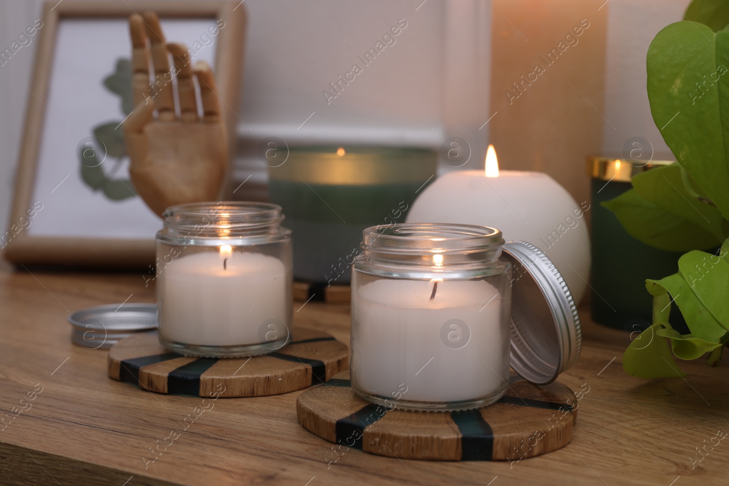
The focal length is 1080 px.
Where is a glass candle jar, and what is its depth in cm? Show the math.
Position in the image: (430, 317)
Edge pixels: (428, 409), (433, 223)
Apparent size = √((433 − 428)² + (409 − 223)²) = 186 px
Physical size ≈ 7.0 cm
Distance = focal length × physical size ÷ apparent size = 1080 × 7.0 ÷ 186 = 40.6 cm
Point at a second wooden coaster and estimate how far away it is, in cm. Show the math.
Position in the image: (443, 430)
Edge pixels: (300, 421), (572, 426)
Apparent size = √((572 − 300)² + (426 − 421)²) = 272 px
Physical size ≈ 10.0 cm
Distance = focal length × physical size ÷ apparent size = 1080 × 10.0 ÷ 272 = 39.7 cm
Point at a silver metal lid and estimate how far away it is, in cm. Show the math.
Position in the image: (540, 317)
Edge pixels: (527, 243), (552, 381)
Apparent size = √((552 − 527)² + (381 − 243)²) = 140 px
Physical size ≈ 5.7 cm
Distance = focal length × physical size ÷ apparent size = 1080 × 5.7 ÷ 140 = 44.0 cm
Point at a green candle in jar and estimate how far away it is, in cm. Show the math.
Position in the image: (344, 200)
Edge pixels: (293, 235), (427, 149)
Apparent size = √((427 − 293)² + (235 − 149)²) = 159 px
Physical size ≈ 9.0 cm
Distance = focal length × physical size ÷ apparent size = 1080 × 9.0 ÷ 159 = 61.1 cm
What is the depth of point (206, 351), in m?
0.477
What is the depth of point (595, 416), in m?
0.431
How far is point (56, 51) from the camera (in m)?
0.753
